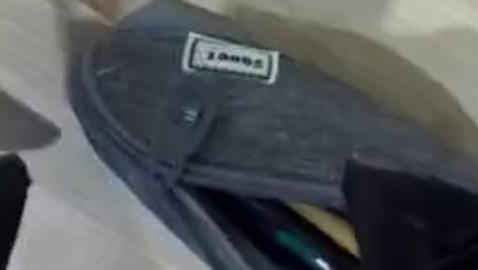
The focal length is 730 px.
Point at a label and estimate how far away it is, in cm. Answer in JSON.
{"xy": [219, 56], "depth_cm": 28.5}
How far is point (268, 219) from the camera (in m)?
0.308
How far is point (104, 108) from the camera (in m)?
0.264
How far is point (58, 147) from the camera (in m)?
0.352
